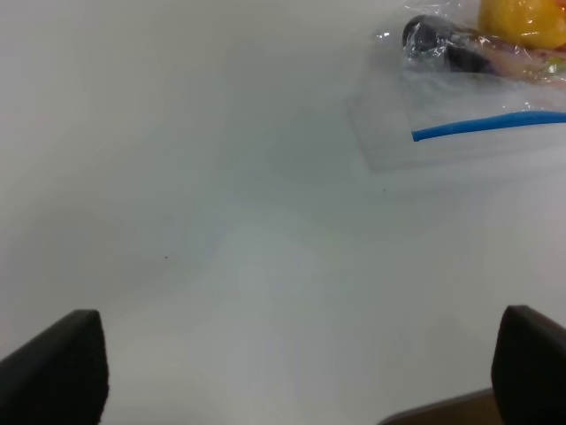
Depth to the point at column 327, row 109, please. 0.559 metres.
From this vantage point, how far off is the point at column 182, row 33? 0.623 metres.
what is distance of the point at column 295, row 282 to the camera 0.444 metres.
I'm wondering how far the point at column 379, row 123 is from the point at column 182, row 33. 0.256 metres.
